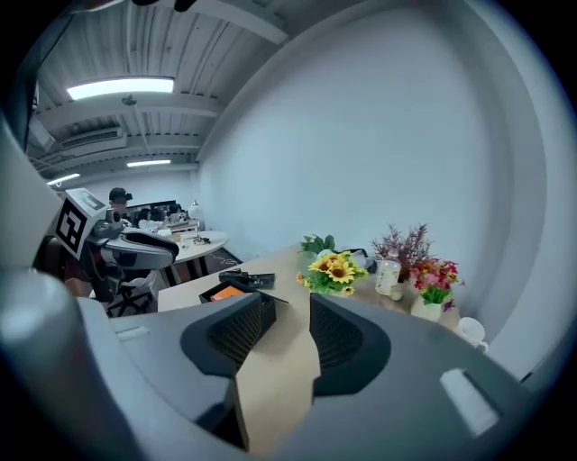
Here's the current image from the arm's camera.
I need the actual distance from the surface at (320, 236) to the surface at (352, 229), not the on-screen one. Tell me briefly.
Around 25.2 centimetres, point to point.
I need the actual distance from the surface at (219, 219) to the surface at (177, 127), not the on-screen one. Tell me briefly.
Around 244.3 centimetres, point to point.
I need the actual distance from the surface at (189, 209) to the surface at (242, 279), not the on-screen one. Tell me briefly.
Around 86.4 centimetres, point to point.
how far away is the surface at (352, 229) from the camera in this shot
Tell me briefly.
I'd estimate 81.8 centimetres.
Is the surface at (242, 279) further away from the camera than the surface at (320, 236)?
nope
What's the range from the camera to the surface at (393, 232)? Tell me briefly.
44.4 centimetres from the camera.
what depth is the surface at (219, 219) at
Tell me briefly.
Close to 257.4 centimetres.
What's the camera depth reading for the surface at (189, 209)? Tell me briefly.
Close to 100.8 centimetres.
